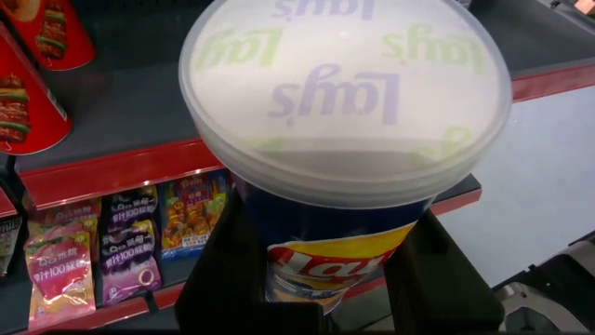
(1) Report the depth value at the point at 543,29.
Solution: 0.54 meters.
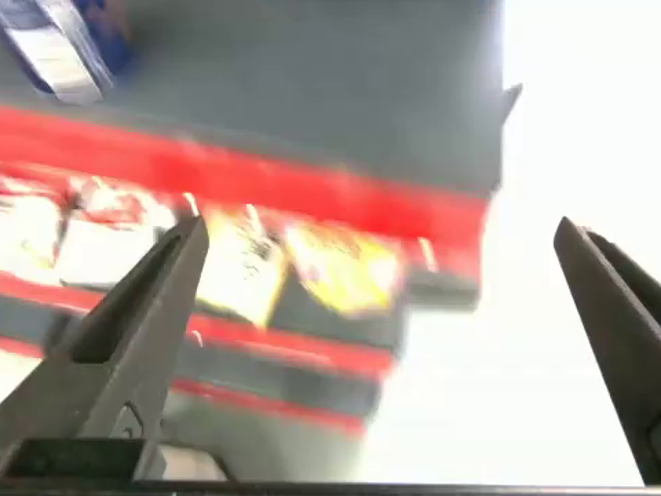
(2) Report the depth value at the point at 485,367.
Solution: 1.12 meters.
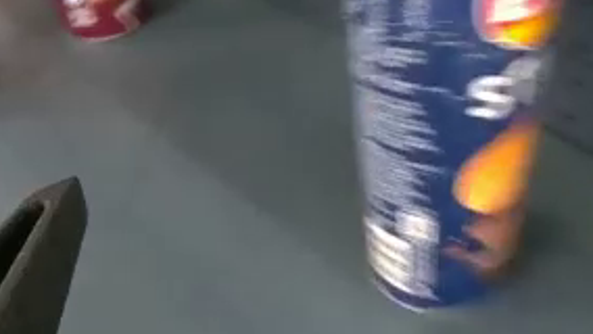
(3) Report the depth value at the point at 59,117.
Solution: 0.47 meters.
